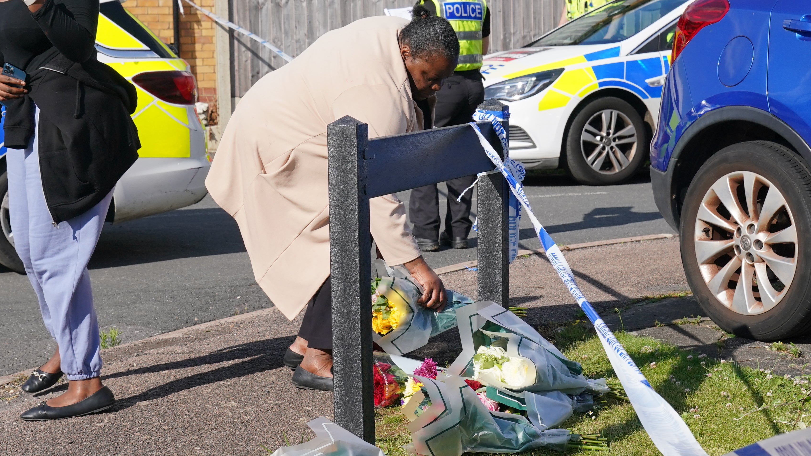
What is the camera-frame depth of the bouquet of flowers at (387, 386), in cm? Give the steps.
Edges: (386, 362), (386, 407)
Physical span parallel to the image plane ≈ 16.3 cm
Span in pixels = 407 − 362 = 45 px
Focal length ≈ 1260 px
Depth = focal length × physical span ÷ span in pixels = 1260 × 16.3 ÷ 45 = 456.4 cm
